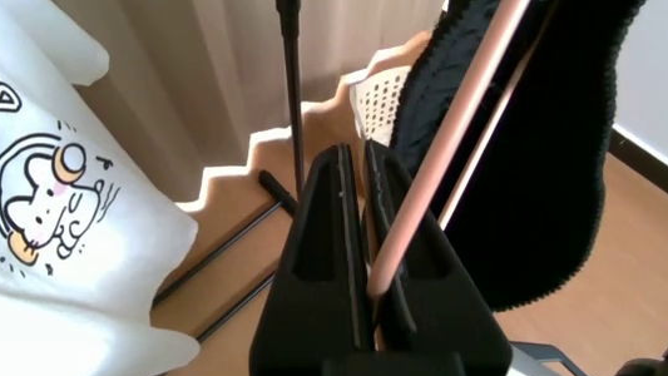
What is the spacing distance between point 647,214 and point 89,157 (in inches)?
63.02

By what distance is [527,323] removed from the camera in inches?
47.27

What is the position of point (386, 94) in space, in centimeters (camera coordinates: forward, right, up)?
(115.8, 15.0, 26.7)

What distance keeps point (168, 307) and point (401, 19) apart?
1139 millimetres

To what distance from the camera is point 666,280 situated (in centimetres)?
125.7

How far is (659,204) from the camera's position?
137.8 centimetres

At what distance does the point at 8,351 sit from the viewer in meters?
0.40

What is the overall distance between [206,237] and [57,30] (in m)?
0.79

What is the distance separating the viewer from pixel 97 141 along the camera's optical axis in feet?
1.72

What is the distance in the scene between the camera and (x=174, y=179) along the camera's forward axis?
107.1 cm

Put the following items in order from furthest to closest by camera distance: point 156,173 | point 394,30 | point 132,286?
point 394,30, point 156,173, point 132,286

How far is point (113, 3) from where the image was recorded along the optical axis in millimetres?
644

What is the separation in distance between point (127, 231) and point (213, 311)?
555 mm

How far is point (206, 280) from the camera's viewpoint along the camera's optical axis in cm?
115.2

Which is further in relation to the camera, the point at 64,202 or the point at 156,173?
the point at 156,173

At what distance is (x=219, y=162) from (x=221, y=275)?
32.5 centimetres

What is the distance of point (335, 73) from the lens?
1.30m

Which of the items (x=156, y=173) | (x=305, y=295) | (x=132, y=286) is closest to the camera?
(x=305, y=295)

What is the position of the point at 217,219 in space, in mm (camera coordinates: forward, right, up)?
(1210, -345, -94)

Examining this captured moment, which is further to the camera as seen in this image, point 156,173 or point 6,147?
point 156,173

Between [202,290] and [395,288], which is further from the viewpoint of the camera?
[202,290]

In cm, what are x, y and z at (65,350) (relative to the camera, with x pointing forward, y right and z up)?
(48.3, -31.9, -19.4)

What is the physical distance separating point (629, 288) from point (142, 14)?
1.47 m
